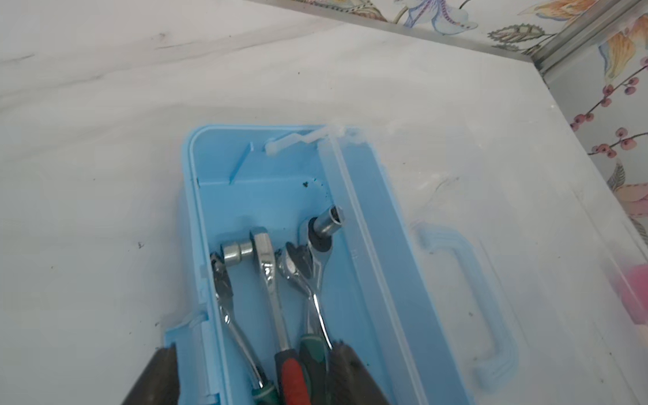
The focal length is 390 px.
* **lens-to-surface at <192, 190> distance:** 23.1 cm
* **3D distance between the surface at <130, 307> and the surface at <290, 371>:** 11.2 cm
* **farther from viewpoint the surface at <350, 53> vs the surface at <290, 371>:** the surface at <350, 53>
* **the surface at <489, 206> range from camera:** 47.5 cm
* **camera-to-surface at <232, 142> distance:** 27.5 cm
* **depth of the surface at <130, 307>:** 25.4 cm
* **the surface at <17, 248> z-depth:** 23.0 cm
